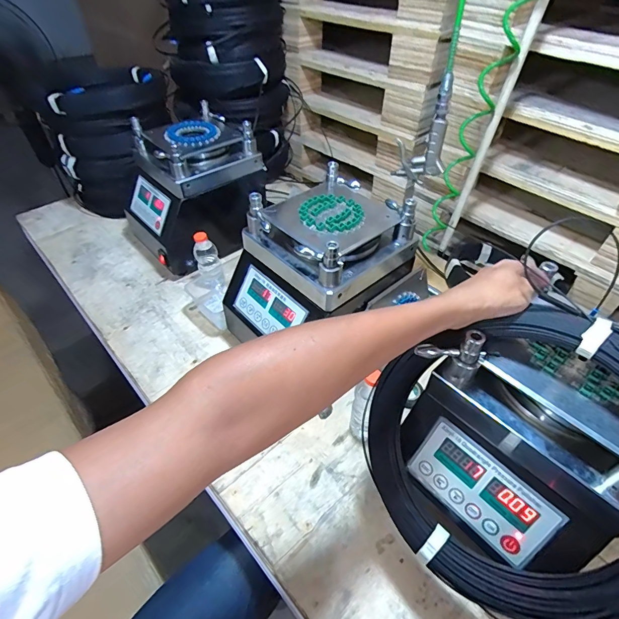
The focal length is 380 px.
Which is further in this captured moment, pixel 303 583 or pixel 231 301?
pixel 231 301

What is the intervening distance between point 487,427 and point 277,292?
37.5 centimetres

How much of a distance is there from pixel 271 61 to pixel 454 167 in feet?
1.964

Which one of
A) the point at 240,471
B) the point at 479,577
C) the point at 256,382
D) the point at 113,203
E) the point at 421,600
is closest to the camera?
the point at 256,382

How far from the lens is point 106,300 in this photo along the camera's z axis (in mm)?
871

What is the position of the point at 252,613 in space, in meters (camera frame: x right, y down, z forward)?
(-0.084, 0.445, 0.550)

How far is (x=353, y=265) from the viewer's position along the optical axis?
57.6cm

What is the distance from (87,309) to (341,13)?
0.983 metres

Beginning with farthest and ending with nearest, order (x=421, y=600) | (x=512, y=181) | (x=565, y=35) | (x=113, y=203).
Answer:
(x=113, y=203) > (x=512, y=181) > (x=565, y=35) > (x=421, y=600)

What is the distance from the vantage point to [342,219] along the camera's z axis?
0.596 metres

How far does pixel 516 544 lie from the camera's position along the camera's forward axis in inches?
16.09

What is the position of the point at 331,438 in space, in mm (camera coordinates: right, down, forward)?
(38, 217, 632)

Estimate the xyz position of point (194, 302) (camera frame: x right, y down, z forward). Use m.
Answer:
(-0.264, -0.017, 0.859)

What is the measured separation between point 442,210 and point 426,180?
0.298 feet

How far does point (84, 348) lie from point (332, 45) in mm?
1630

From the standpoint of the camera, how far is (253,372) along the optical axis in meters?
0.260

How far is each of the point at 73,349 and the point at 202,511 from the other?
41.17 inches

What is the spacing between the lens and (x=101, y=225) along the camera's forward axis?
1.069 meters

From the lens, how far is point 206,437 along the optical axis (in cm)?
23.7

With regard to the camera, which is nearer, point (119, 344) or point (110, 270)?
point (119, 344)

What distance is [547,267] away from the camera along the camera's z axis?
47.9 cm

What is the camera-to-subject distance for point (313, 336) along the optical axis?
0.951 ft

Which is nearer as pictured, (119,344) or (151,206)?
(119,344)
